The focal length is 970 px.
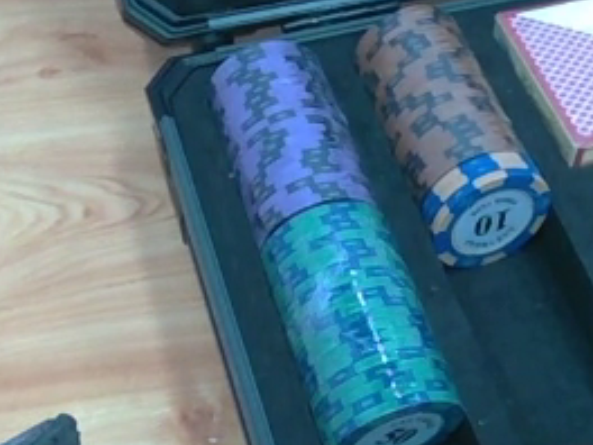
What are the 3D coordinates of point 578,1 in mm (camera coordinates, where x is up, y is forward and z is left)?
(78, 347, -100)

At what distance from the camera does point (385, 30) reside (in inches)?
12.94

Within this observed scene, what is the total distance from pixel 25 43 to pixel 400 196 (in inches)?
7.66

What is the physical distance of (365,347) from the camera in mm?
256

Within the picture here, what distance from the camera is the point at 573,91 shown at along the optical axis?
0.319m

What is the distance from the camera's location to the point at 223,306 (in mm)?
281

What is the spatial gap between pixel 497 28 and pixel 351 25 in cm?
5.0

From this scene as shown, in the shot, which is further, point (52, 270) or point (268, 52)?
point (52, 270)

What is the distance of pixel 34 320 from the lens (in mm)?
338

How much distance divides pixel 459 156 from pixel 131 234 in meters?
0.130

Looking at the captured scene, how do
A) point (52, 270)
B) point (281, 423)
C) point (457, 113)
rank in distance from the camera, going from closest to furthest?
point (281, 423) < point (457, 113) < point (52, 270)

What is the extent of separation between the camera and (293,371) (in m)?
0.269

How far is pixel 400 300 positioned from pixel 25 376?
136 mm

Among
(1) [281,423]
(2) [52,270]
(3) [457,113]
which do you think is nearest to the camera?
(1) [281,423]

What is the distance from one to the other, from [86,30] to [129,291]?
0.131 m

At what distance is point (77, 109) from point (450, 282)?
174mm

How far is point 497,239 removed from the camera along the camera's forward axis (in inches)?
11.90

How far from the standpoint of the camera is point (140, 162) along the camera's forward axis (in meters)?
0.380

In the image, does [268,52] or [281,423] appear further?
[268,52]

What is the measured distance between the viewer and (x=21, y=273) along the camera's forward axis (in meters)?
0.350

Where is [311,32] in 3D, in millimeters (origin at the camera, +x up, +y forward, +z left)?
(64, 343, -6)

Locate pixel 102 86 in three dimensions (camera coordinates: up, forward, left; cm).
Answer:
(5.3, 40.3, 7.7)
